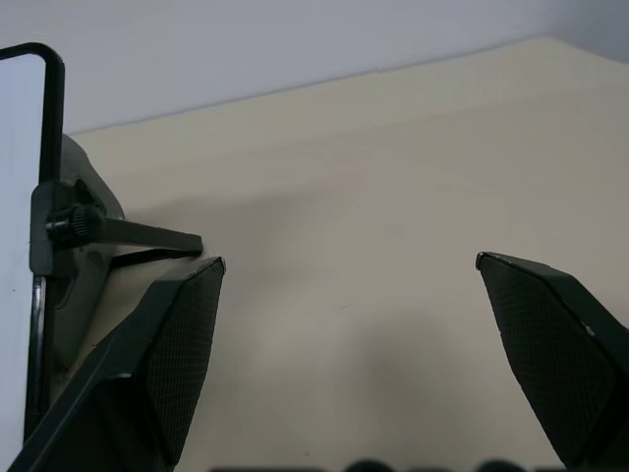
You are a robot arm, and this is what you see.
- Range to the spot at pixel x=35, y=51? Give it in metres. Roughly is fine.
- 0.15 metres.
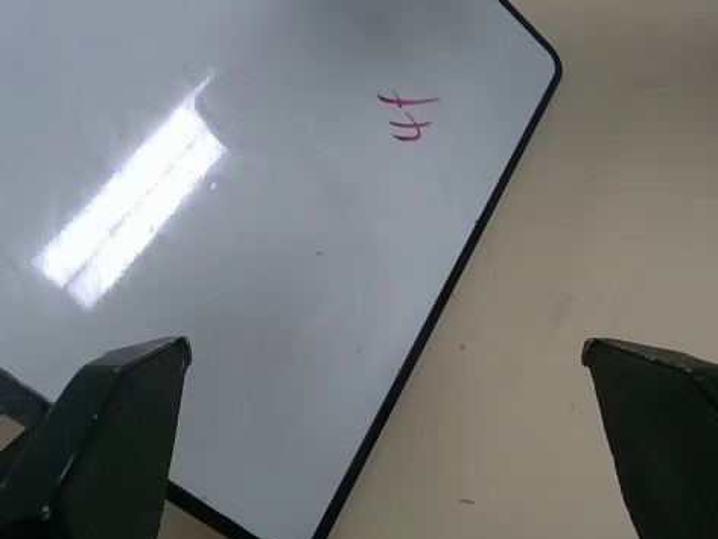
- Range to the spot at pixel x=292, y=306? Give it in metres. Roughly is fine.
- 0.18 metres.
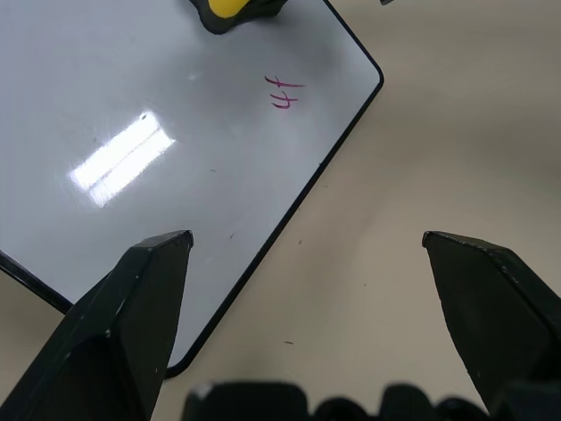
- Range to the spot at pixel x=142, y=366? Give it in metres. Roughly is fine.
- 0.07 metres.
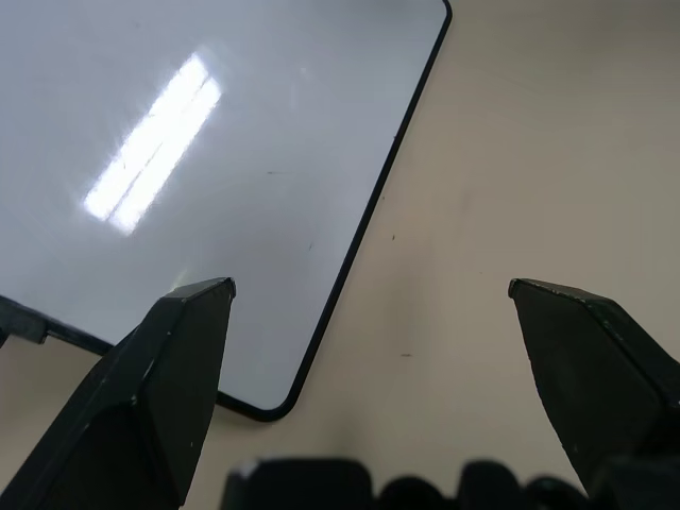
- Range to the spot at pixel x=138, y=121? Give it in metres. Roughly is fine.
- 0.16 metres.
